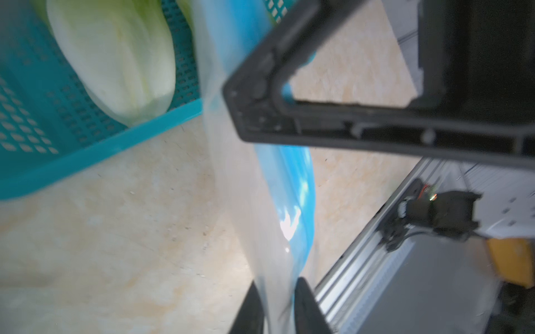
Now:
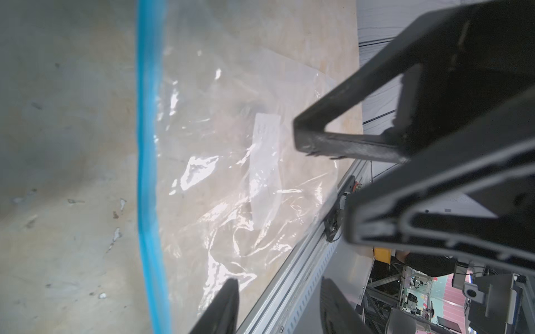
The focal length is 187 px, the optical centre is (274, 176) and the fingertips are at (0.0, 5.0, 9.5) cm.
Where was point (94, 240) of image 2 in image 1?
[195, 247]
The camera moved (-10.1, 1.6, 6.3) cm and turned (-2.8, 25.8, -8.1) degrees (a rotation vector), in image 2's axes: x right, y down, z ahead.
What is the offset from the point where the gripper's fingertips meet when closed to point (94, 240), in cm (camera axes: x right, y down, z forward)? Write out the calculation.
Match in image 1: (195, 247)
Lens distortion: small, but non-square pixels can throw off triangulation
Depth ≈ 13.1 cm
Right of the camera ≈ -12.7 cm
Down from the camera ≈ 4.1 cm
From the fingertips = (right, down, depth) - fingertips = (-12.7, 4.1, 13.1) - (0.0, 5.0, 9.5) = (-12.7, -0.9, 3.6) cm
Between the fingers? no
